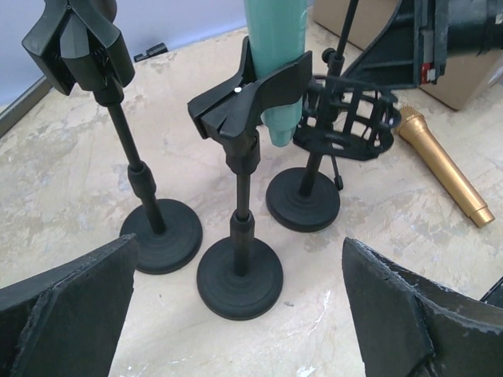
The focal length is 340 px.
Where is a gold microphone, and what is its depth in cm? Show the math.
Location: (414, 132)
Edge pixels: (400, 110), (483, 225)
Span in the image = √((483 − 400)² + (225 − 110)²) = 142 px
Physical span ≈ 22.7 cm
Depth = focal length × physical span / span in the image = 340 × 22.7 / 142 = 54.4 cm
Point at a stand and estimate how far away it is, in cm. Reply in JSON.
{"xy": [73, 43], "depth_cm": 19.4}
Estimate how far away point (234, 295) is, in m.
0.413
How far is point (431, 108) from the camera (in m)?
0.664
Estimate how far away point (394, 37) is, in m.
0.317
